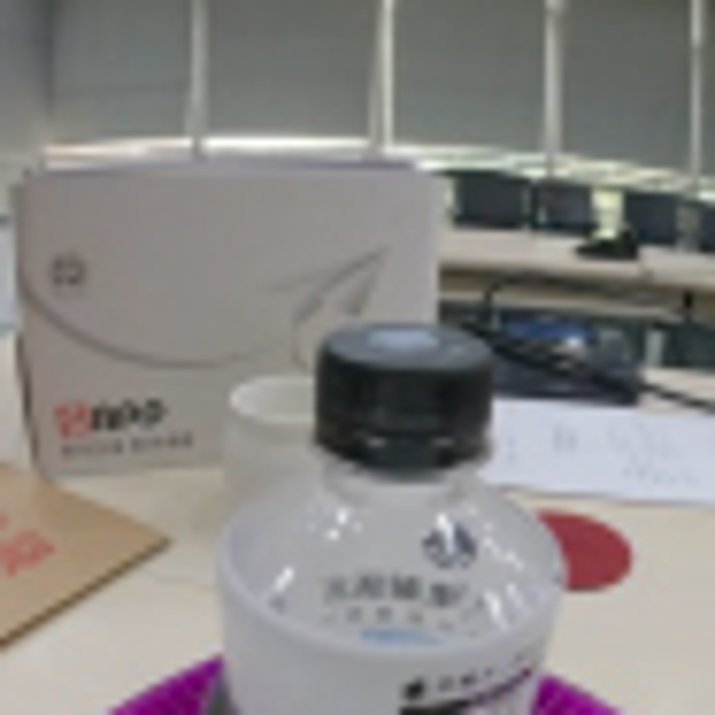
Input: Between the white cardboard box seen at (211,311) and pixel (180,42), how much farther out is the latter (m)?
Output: 4.2 m
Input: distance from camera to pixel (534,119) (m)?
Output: 5.1 m
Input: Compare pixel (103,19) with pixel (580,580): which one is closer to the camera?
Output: pixel (580,580)
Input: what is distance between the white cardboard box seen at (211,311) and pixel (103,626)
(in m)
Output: 0.2 m
